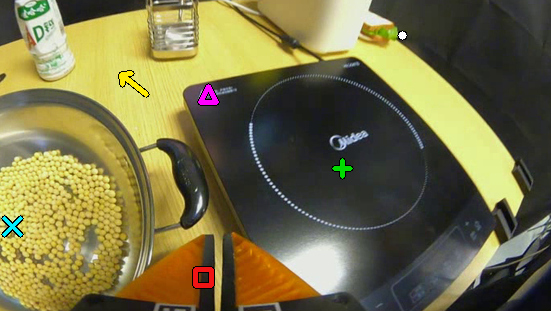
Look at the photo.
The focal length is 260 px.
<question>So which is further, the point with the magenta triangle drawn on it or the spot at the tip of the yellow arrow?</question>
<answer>The spot at the tip of the yellow arrow.</answer>
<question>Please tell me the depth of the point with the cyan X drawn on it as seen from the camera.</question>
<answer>141 mm.</answer>
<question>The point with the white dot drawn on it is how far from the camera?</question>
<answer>720 mm.</answer>
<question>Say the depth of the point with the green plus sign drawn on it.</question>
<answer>222 mm.</answer>
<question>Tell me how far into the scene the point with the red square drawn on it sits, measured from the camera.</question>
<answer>97 mm.</answer>
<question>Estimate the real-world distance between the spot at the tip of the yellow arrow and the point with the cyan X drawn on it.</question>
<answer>276 mm.</answer>
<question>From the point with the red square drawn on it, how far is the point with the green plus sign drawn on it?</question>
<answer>158 mm.</answer>
